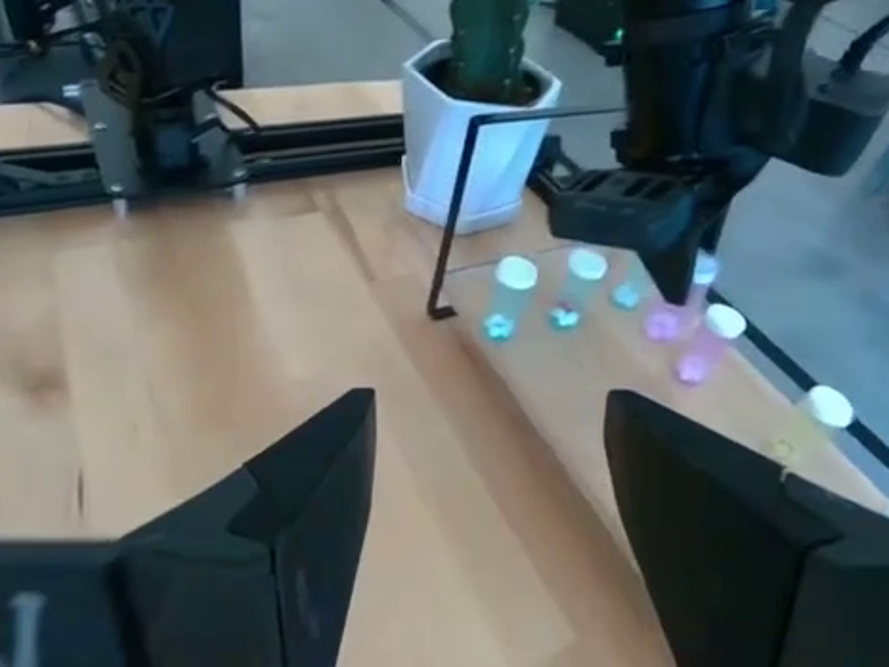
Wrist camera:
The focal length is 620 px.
How long is a straight line from the fingertips to the pink-topped bottle at column 670, row 322?
(A) 5.9 in
(B) 12.9 in
Answer: (B) 12.9 in
